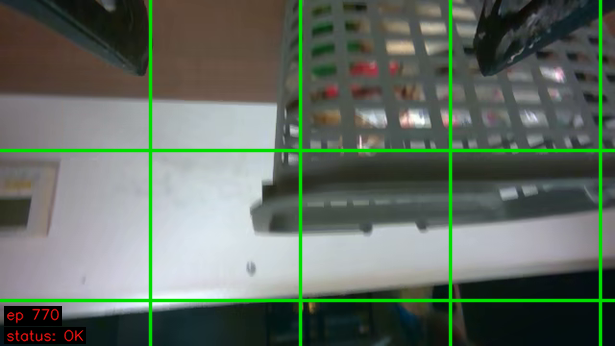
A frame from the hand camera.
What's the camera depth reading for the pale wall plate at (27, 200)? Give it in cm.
53.0
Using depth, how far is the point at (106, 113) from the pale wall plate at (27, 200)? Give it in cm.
19.9
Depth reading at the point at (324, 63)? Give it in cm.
26.7
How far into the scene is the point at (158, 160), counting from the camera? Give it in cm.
59.2
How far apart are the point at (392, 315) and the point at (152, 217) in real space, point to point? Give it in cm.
52.0
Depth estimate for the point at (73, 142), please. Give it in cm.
57.3
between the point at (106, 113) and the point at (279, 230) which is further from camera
point at (106, 113)
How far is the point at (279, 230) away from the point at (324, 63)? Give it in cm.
26.9
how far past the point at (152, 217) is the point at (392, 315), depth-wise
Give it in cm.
9.4
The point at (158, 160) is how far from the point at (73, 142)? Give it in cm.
15.6
